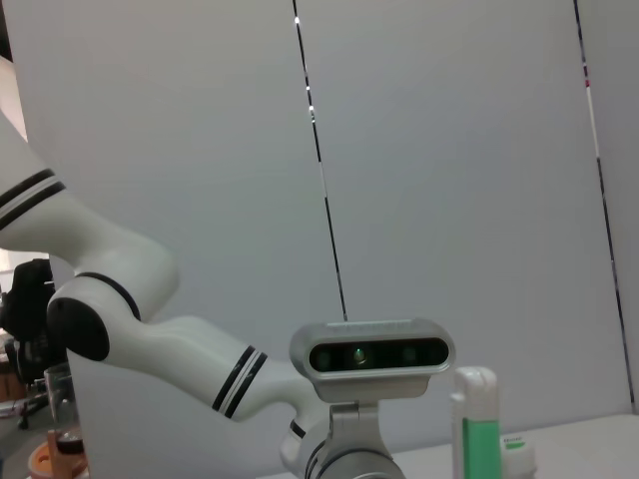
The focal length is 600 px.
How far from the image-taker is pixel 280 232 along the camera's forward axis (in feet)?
2.870

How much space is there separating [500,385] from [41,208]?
0.684 meters

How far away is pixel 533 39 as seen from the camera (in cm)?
87.8

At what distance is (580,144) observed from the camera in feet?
2.897

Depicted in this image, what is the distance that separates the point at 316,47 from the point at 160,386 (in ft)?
1.756

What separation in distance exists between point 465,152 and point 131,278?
0.557 metres

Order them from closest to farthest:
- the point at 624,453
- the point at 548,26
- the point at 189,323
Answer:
the point at 189,323, the point at 624,453, the point at 548,26

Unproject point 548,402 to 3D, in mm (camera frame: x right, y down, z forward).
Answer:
(329, 239, 901)

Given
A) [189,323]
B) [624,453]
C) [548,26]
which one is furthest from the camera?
[548,26]

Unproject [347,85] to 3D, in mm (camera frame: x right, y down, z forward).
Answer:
(31, -224, 871)

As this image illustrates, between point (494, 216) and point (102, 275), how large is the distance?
591mm

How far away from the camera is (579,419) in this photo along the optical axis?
902 millimetres

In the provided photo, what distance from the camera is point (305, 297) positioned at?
0.881 meters

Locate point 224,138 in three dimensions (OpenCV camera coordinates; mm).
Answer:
(-146, -147, 865)

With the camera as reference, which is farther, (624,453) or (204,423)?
(204,423)

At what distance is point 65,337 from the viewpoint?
0.449 meters

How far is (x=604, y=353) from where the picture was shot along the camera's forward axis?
0.898m

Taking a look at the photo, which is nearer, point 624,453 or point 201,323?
point 201,323

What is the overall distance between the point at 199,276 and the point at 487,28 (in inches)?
21.58

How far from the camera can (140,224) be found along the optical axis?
864mm

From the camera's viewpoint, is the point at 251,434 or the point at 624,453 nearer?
the point at 624,453

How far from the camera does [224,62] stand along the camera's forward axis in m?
0.861

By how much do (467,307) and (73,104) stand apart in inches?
24.88
